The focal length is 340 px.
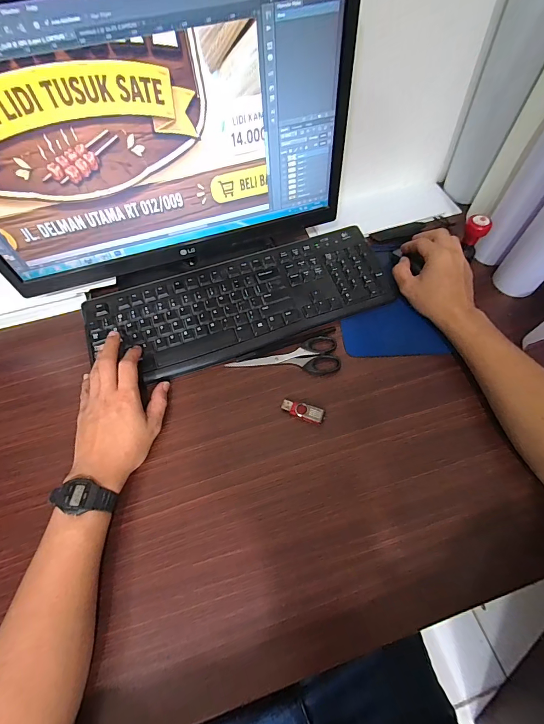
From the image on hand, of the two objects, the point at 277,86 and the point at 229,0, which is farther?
the point at 277,86

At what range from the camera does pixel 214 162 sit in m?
0.387

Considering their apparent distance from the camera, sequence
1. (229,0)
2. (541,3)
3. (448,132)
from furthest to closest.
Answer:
1. (448,132)
2. (541,3)
3. (229,0)

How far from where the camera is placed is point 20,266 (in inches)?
16.21

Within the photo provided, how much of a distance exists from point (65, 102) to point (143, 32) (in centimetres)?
9.2

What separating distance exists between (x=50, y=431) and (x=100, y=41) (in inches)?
16.48

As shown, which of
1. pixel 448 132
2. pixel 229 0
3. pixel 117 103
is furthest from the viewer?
pixel 448 132

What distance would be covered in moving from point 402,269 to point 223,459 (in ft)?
1.198

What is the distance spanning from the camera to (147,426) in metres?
0.401

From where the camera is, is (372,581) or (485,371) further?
(485,371)

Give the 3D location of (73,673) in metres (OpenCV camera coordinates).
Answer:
(-0.167, 0.262, 0.287)

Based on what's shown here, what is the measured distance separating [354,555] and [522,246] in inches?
18.71

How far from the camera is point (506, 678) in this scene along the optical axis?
0.882 metres

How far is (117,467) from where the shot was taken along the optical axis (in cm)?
37.3

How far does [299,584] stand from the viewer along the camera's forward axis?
352 millimetres

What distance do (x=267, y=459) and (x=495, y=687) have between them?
102.4 cm

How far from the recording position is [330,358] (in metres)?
0.465

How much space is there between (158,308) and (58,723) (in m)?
0.423

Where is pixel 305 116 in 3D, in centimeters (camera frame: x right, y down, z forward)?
(3.7, -27.2, 37.8)

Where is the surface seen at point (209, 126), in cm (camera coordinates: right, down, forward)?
(-6.5, -24.6, 35.6)

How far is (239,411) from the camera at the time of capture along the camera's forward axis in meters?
0.442

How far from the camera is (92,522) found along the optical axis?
1.106 feet

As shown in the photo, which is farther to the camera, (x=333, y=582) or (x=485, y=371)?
(x=485, y=371)
